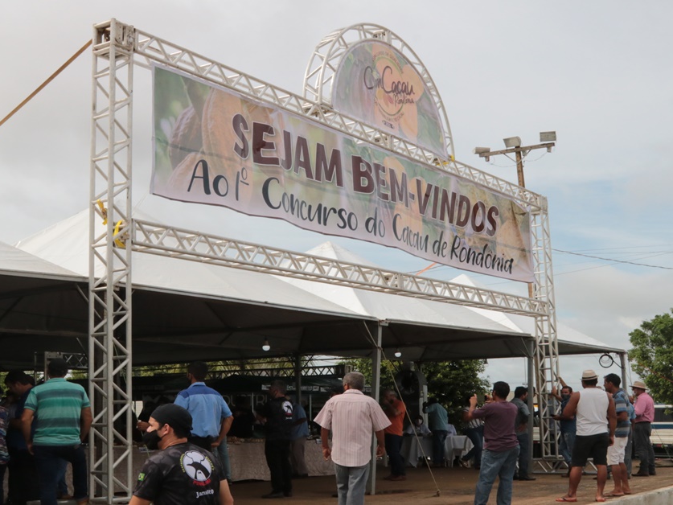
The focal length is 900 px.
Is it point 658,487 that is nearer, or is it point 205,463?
point 205,463

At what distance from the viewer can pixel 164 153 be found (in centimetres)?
971

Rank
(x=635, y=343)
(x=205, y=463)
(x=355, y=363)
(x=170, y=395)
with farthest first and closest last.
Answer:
(x=635, y=343), (x=355, y=363), (x=170, y=395), (x=205, y=463)

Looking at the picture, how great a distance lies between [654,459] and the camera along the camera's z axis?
14172 mm

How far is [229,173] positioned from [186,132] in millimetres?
762

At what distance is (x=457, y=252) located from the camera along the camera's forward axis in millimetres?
14819

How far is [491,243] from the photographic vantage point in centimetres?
1571

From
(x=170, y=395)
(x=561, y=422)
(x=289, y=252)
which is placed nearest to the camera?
(x=289, y=252)

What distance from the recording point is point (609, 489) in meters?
11.7

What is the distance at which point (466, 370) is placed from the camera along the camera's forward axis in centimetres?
2739

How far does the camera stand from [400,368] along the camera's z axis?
20.2 m

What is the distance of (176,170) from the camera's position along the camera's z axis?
9823 millimetres

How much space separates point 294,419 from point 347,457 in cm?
423

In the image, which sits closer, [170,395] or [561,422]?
[561,422]

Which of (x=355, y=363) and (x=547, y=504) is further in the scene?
(x=355, y=363)

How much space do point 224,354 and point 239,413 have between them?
12.3ft

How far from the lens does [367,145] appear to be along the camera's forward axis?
1293 cm

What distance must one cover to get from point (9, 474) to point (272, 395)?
11.6 ft

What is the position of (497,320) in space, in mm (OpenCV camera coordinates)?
(3319, 1401, 18526)

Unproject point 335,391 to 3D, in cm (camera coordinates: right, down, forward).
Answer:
(-1, 208, 1345)

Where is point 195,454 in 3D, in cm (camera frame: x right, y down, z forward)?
(-64, 92, 409)

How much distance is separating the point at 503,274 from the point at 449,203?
7.03ft

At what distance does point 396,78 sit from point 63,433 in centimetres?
820
